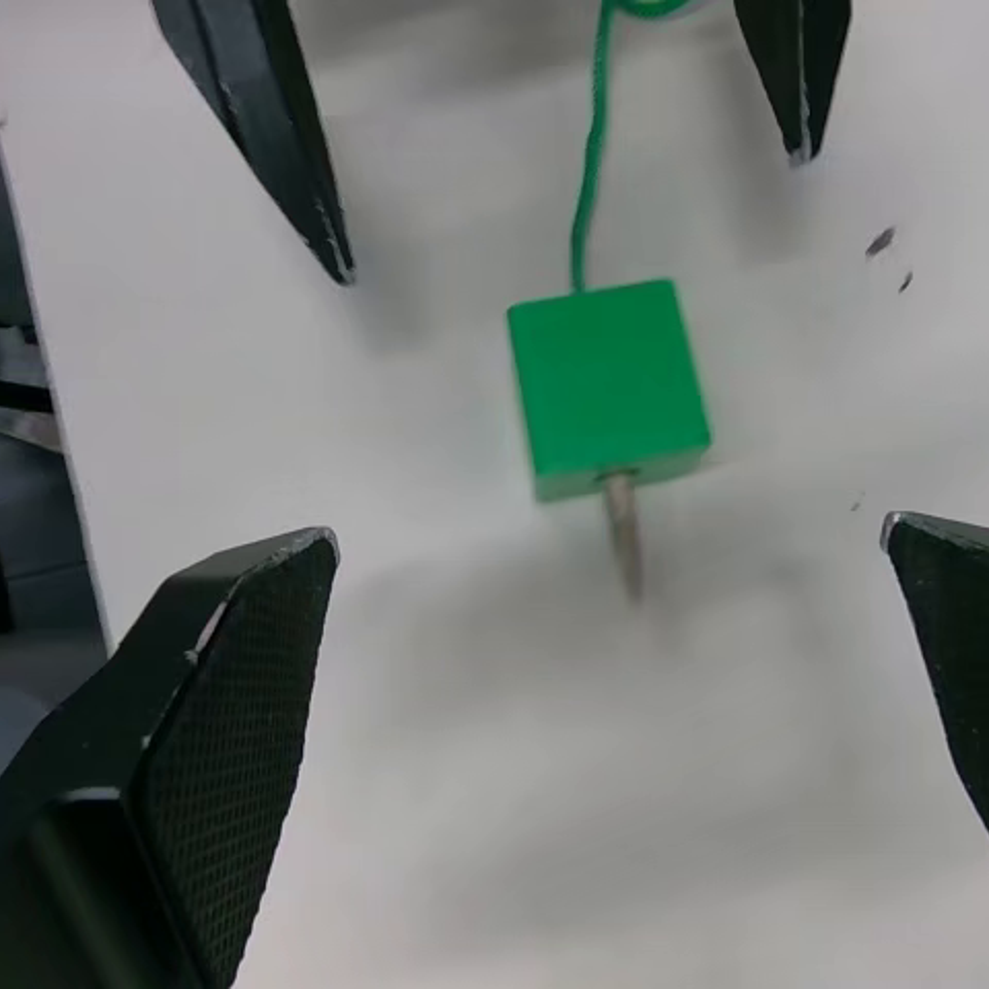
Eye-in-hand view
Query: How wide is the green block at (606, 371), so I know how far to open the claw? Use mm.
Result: The physical width of the green block at (606, 371) comes out to 28 mm.
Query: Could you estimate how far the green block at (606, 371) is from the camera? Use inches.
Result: The depth of the green block at (606, 371) is 5.1 in.
